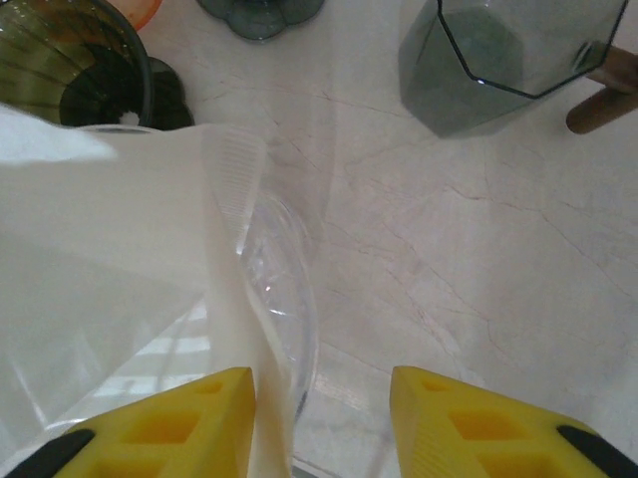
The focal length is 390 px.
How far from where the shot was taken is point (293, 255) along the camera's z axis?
0.936 ft

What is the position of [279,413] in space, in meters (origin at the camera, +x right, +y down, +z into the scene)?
(-0.006, 0.032, 0.072)

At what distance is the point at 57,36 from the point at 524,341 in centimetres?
36.2

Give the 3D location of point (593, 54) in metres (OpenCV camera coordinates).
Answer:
(0.136, -0.091, 0.189)

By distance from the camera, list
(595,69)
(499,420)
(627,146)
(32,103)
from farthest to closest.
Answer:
(627,146)
(32,103)
(595,69)
(499,420)

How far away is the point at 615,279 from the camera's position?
0.278 m

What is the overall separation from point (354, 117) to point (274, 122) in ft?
0.185

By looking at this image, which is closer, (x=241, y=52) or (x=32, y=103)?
(x=32, y=103)

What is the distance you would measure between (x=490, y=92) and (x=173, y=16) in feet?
0.726

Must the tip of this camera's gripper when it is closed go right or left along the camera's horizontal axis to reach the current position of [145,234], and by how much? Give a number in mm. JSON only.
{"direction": "left", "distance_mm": 57}

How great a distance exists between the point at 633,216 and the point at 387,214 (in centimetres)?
17.4

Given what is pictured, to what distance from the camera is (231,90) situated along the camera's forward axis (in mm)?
277

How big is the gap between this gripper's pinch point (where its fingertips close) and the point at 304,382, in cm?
21.3

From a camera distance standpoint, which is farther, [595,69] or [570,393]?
[570,393]

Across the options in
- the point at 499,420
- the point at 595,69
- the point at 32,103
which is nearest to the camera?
the point at 499,420

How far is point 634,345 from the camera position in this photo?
0.282 m

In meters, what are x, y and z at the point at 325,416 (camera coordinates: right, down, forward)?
(0.008, 0.133, 0.295)

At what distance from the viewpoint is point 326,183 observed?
0.919ft

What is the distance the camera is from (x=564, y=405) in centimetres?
28.6

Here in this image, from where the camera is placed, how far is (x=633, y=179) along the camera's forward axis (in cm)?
27.2

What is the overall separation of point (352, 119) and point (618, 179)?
0.192 m

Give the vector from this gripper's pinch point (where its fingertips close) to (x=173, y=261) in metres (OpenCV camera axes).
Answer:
(-0.048, -0.028, 0.038)

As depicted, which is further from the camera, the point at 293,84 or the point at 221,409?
the point at 293,84

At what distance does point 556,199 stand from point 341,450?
24.3 centimetres

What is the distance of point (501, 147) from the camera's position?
274 mm

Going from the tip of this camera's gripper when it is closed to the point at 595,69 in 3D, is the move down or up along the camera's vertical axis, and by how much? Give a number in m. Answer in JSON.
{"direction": "up", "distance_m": 0.116}

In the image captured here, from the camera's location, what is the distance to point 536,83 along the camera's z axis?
10.25 inches
